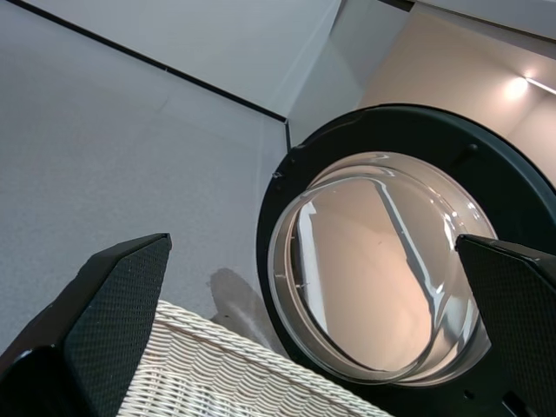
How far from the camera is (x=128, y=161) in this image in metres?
0.95

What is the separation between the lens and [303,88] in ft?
5.25

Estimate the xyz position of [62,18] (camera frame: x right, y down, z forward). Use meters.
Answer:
(-0.913, -0.819, 1.427)

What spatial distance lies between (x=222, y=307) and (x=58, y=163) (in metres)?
0.53

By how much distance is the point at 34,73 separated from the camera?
1059 mm

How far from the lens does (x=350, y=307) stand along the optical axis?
0.41 metres

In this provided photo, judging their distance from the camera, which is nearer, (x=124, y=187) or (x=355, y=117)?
(x=355, y=117)

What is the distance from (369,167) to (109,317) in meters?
0.37

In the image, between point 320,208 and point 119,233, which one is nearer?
point 320,208

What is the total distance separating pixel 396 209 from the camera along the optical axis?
38.4 centimetres

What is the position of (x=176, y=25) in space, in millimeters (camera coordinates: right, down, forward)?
(-433, -796, 1445)

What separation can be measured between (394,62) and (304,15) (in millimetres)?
684

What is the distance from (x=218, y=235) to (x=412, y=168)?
2.046ft

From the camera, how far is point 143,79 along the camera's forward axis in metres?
1.38

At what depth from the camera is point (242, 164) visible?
4.081ft

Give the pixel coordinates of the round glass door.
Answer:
(373, 261)

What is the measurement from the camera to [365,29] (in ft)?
3.66

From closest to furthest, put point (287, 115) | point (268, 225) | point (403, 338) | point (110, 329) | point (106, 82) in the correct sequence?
1. point (110, 329)
2. point (403, 338)
3. point (268, 225)
4. point (106, 82)
5. point (287, 115)
